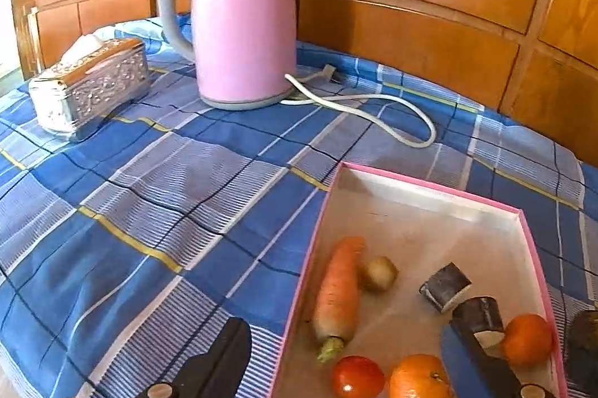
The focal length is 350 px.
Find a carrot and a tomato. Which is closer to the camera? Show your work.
Carrot: pixel (340, 292), depth: about 21.3 cm
Tomato: pixel (358, 378), depth: about 18.0 cm
Compare the depths: 18.0 < 21.3
Closer: tomato
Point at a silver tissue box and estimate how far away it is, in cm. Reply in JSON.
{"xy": [73, 96], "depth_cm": 31.9}
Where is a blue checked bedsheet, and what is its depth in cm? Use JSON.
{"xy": [99, 261], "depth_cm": 23.0}
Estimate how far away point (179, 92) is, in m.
0.454
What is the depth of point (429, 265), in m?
0.279
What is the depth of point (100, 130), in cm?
37.2
